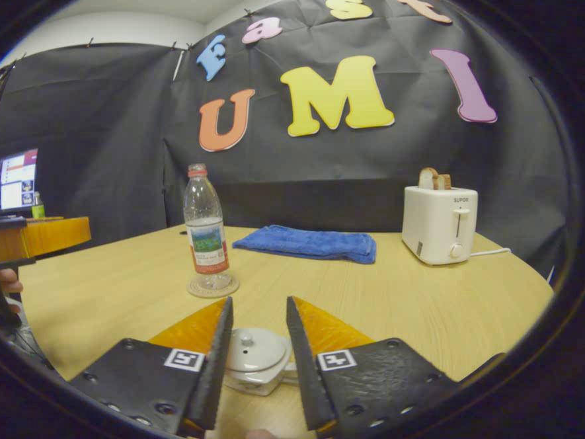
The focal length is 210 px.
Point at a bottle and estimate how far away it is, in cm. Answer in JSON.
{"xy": [202, 208], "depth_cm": 31.2}
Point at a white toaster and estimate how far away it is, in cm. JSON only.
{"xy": [440, 209], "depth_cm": 27.0}
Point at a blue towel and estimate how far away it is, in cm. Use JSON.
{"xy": [275, 239], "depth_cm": 54.0}
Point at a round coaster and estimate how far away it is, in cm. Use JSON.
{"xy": [199, 291], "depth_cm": 30.8}
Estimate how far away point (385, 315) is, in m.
0.20
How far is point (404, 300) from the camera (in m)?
0.22
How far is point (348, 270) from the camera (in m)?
0.36
